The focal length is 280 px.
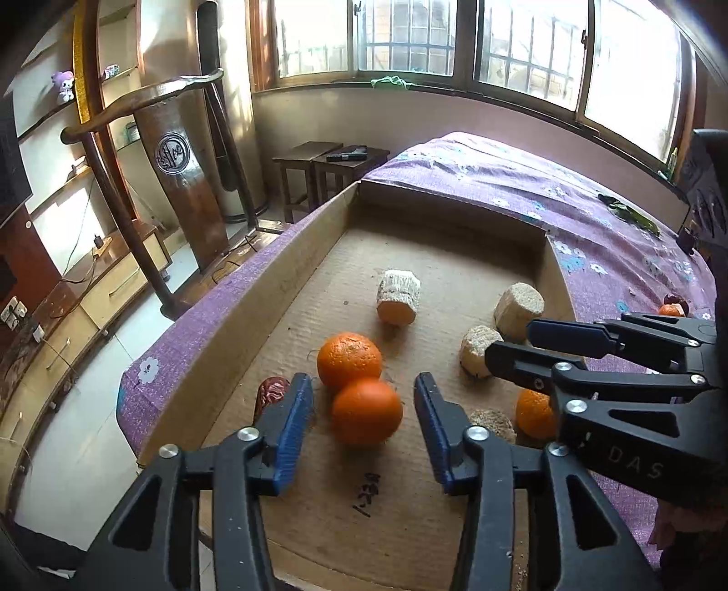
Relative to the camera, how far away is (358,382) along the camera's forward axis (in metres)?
0.14

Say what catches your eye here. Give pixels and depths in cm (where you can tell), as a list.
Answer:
- windows (409, 41)
- oranges (366, 411): 11.2 cm
- brown cardboard tray (364, 493): 11.6 cm

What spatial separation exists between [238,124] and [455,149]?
58.72 inches

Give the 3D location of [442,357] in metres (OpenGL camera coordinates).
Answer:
(0.050, -0.033, -0.172)

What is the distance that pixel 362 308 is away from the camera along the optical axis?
19.9cm

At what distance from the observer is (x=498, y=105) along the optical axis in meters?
0.94

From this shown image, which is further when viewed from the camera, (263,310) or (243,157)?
(243,157)

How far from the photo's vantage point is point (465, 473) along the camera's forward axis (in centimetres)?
6.4

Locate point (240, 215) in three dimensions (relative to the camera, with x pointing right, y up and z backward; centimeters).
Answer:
(-85.3, 63.1, -172.2)

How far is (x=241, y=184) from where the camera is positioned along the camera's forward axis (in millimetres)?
700

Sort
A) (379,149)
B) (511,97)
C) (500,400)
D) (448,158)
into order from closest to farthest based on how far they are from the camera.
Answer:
(500,400) → (448,158) → (511,97) → (379,149)

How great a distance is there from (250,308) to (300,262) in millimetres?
60

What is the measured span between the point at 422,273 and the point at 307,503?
0.614 ft

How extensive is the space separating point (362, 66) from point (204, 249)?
1.47 m

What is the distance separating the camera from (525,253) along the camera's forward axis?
248 millimetres

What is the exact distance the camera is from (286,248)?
0.616 ft

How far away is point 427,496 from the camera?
11.4cm

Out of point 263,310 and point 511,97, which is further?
point 511,97
